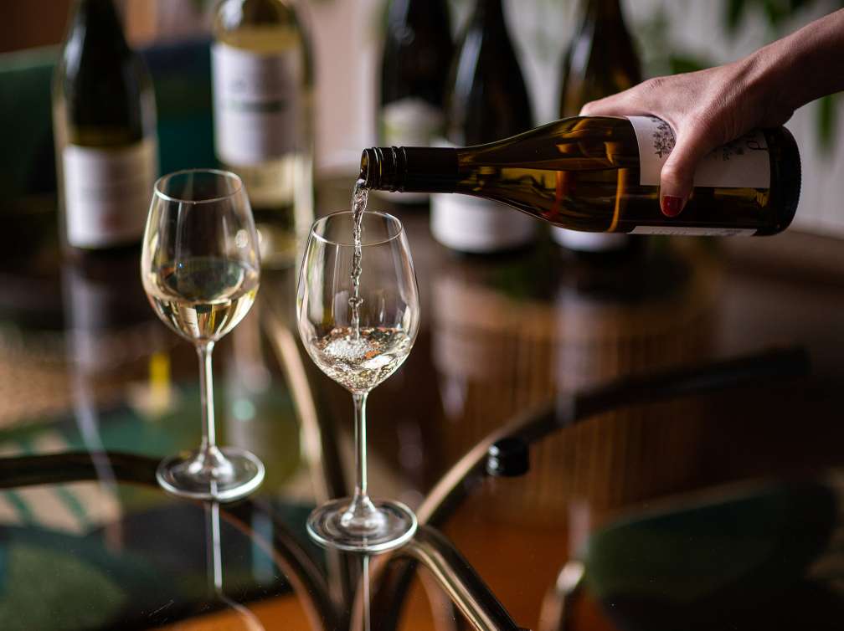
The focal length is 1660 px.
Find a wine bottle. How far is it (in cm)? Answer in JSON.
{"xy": [607, 177], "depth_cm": 114.4}
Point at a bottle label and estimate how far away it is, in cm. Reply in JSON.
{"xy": [713, 166], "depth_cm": 108.1}
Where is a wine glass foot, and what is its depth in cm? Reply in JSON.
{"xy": [360, 540], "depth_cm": 107.1}
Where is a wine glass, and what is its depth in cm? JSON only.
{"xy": [359, 352], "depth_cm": 104.6}
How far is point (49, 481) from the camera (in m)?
1.158
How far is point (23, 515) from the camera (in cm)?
111.6
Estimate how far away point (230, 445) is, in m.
1.214
